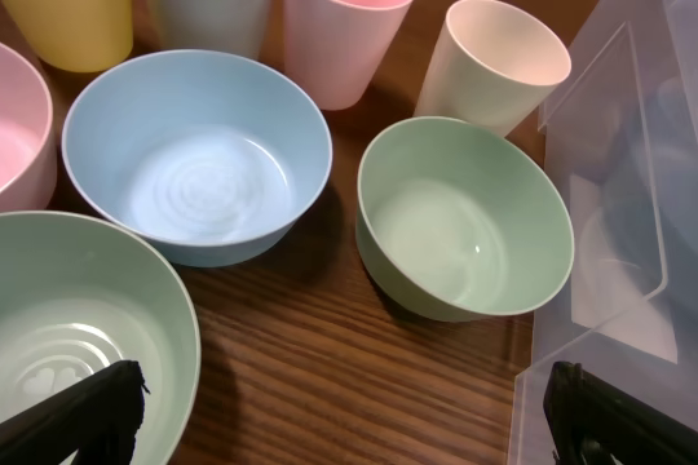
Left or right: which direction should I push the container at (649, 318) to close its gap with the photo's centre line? left
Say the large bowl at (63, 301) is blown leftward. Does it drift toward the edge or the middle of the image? the edge
